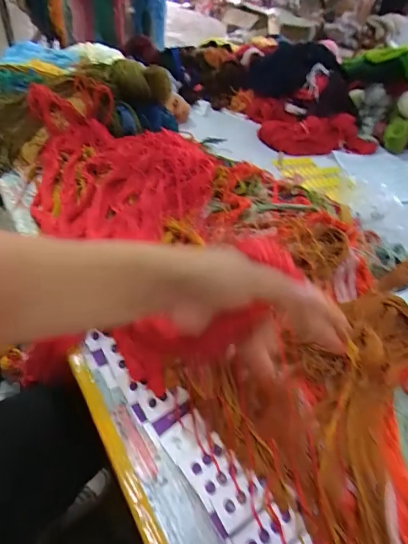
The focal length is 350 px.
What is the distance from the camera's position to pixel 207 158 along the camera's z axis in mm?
622

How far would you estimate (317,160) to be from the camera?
84.4 cm

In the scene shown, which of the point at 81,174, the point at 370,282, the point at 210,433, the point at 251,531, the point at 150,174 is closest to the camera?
the point at 251,531

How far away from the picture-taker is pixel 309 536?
0.312m

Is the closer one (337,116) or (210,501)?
(210,501)

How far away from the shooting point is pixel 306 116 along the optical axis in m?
0.916

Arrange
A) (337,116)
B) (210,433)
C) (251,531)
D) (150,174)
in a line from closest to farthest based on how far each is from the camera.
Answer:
(251,531), (210,433), (150,174), (337,116)

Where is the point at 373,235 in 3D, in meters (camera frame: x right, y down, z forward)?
(0.277, -0.059, 0.578)

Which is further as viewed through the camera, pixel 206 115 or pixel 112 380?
pixel 206 115

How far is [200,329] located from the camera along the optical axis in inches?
11.27

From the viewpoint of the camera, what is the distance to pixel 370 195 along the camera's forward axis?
65.1 cm

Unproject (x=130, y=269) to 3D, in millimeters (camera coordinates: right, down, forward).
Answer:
(-56, -2, 269)

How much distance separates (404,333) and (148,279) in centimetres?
34.3

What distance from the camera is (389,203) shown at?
2.094 feet

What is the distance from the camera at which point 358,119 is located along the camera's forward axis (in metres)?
0.941

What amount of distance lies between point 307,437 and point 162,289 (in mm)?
222

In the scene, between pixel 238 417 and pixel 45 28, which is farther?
pixel 45 28

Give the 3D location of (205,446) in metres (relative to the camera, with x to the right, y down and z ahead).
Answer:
(0.001, 0.177, 0.358)

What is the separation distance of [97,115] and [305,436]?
0.726 meters

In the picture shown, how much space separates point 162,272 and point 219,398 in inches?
7.40

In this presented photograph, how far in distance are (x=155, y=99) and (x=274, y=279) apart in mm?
636

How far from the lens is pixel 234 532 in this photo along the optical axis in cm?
31.1

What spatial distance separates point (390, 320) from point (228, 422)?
23.6cm
